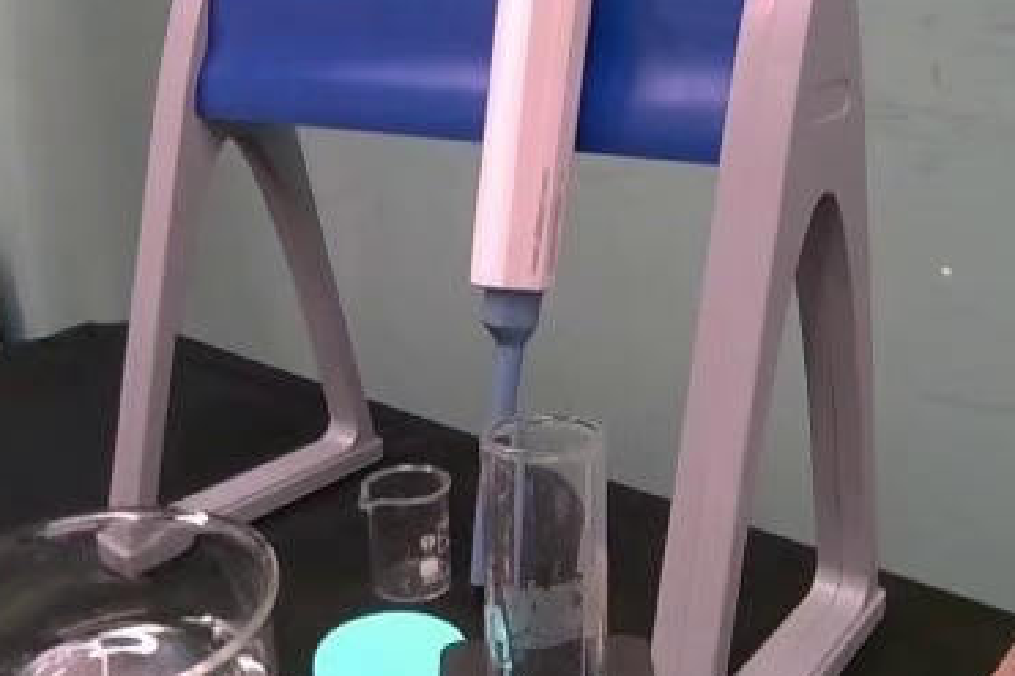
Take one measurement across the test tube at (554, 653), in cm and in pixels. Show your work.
True size ≈ 1.7 cm
Opposite edges: (488, 656), (606, 652)
Size in the image = √((606 − 488)² + (656 − 652)²) = 118 px
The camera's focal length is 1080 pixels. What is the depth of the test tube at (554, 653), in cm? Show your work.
Distance from the camera = focal length × true size ÷ size in the image = 1080 × 1.7 ÷ 118 = 15.6 cm
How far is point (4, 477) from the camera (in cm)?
61.4
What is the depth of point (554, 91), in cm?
33.5
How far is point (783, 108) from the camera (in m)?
0.303
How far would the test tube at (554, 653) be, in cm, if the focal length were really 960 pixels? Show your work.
Distance from the camera = focal length × true size ÷ size in the image = 960 × 1.7 ÷ 118 = 13.8 cm
